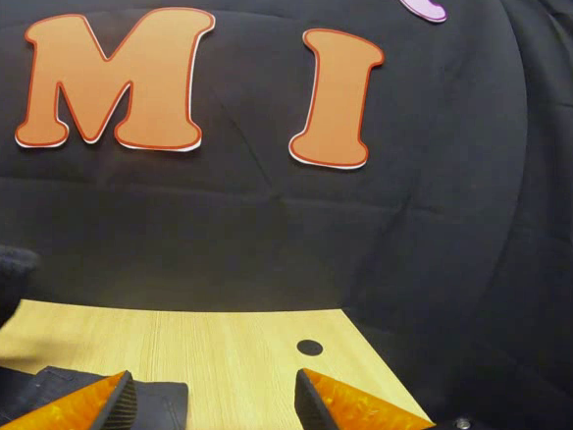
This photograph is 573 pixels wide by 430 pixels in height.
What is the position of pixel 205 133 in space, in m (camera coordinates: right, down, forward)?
(-0.127, -0.156, 0.491)

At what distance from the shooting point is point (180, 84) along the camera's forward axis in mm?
447

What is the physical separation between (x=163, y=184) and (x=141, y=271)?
20.8 centimetres

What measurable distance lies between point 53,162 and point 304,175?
17.91 inches

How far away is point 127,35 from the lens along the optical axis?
388 mm

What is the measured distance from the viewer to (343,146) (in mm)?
559

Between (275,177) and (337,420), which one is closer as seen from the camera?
(337,420)

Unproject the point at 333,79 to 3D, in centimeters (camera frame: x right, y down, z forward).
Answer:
(9.4, -26.9, 50.4)

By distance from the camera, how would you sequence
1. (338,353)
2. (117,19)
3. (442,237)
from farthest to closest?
(442,237)
(338,353)
(117,19)

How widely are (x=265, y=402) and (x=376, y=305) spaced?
1.395 ft

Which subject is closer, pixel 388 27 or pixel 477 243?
pixel 388 27

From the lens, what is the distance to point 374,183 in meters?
0.608

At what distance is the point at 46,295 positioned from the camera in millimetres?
514

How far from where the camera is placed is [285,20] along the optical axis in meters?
0.445

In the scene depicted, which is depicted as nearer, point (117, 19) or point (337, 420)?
point (337, 420)

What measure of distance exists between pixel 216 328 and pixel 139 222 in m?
0.284

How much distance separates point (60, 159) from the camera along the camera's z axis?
43.6cm

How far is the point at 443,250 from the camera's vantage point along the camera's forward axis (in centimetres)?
69.2

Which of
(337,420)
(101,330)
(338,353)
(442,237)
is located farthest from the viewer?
(442,237)

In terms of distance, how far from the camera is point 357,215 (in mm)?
631

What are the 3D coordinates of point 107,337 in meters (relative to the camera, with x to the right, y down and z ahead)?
(-0.320, 0.256, 0.467)

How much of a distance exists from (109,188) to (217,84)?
276 mm

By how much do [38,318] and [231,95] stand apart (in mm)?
611
